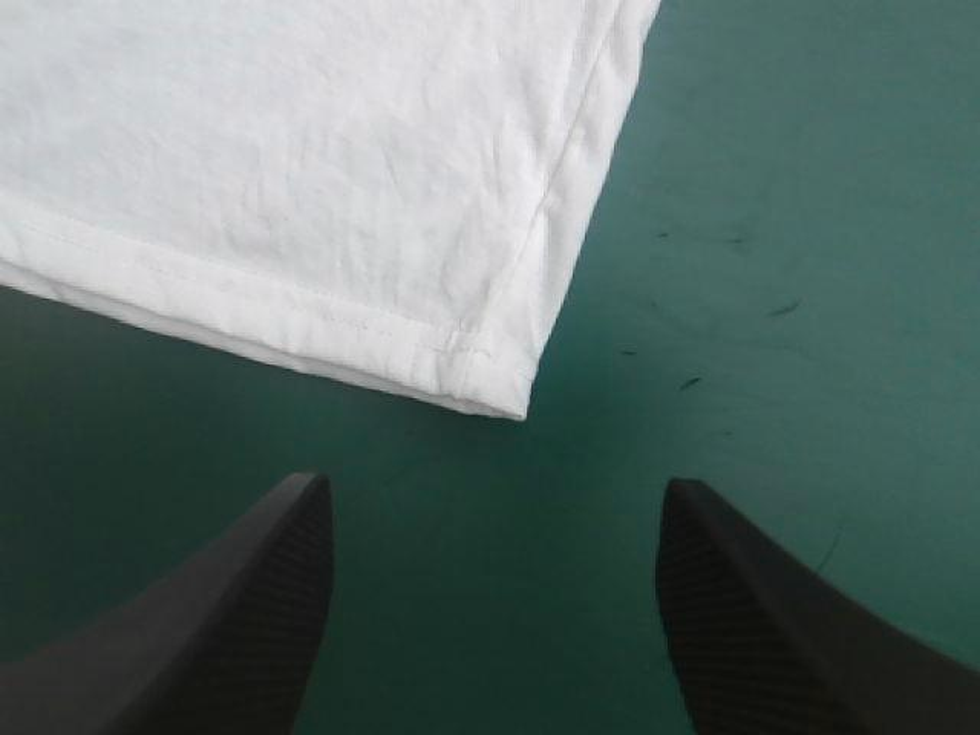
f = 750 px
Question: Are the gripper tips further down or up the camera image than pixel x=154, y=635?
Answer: Up.

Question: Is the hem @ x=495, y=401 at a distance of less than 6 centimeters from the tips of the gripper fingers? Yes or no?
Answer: No.

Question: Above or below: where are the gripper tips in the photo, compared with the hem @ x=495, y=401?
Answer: Below.

